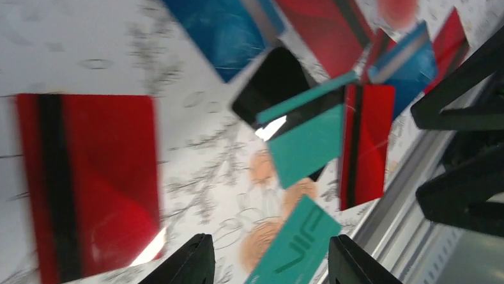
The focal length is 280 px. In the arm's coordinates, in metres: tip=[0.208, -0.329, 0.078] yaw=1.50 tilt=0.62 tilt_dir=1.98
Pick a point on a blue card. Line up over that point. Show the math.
Blue card: pixel (233, 25)
Where the gripper would land: (204, 194)
Error right in the picture: about 0.021 m
Error up in the picture: about 0.092 m
Picture right, in the arm's axes = (cos(yaw), sin(yaw)) = (cos(1.50), sin(1.50)) = (0.071, 0.997)
Picture up, in the arm's axes = (-sin(yaw), cos(yaw)) = (-0.997, 0.071)
Move = error right * picture right + error up * picture up = 0.021 * (0.071, 0.997) + 0.092 * (-0.997, 0.071) = (-0.090, 0.027) m
New position = tip + move = (0.208, -0.329) + (-0.090, 0.027) = (0.118, -0.302) m
Distance to move = sqrt((-0.090)^2 + 0.027^2) = 0.094 m
Lined up before moving (within 0.02 m)? 0.094 >= 0.02, so no
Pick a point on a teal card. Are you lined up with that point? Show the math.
Teal card: pixel (276, 283)
Where the gripper would land: (204, 194)
Error right in the picture: about 0.048 m
Error up in the picture: about -0.075 m
Picture right, in the arm's axes = (cos(yaw), sin(yaw)) = (cos(1.50), sin(1.50)) = (0.071, 0.997)
Picture up, in the arm's axes = (-sin(yaw), cos(yaw)) = (-0.997, 0.071)
Move = error right * picture right + error up * picture up = 0.048 * (0.071, 0.997) + (-0.075) * (-0.997, 0.071) = (0.078, 0.043) m
New position = tip + move = (0.208, -0.329) + (0.078, 0.043) = (0.286, -0.286) m
Distance to move = sqrt(0.078^2 + 0.043^2) = 0.089 m
Lined up (within 0.02 m)? 0.089 >= 0.02, so no
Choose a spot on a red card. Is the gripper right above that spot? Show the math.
Red card: pixel (88, 132)
Where the gripper would land: (204, 194)
Error right in the picture: about -0.052 m
Error up in the picture: about 0.038 m
Picture right, in the arm's axes = (cos(yaw), sin(yaw)) = (cos(1.50), sin(1.50)) = (0.071, 0.997)
Picture up, in the arm's axes = (-sin(yaw), cos(yaw)) = (-0.997, 0.071)
Move = error right * picture right + error up * picture up = -0.052 * (0.071, 0.997) + 0.038 * (-0.997, 0.071) = (-0.042, -0.049) m
New position = tip + move = (0.208, -0.329) + (-0.042, -0.049) = (0.166, -0.378) m
Distance to move = sqrt((-0.042)^2 + (-0.049)^2) = 0.065 m
Lined up (within 0.02 m)? 0.065 >= 0.02, so no
